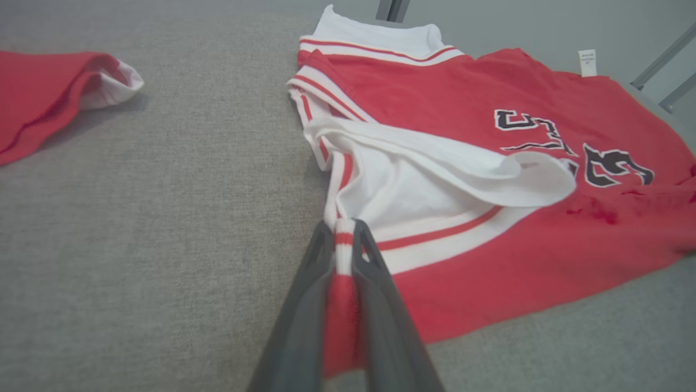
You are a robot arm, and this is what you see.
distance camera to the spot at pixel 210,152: 14 centimetres
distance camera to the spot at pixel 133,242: 11 centimetres
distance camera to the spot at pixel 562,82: 27 centimetres
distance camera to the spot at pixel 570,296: 14 centimetres
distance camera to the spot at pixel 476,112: 20 centimetres
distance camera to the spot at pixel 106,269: 10 centimetres
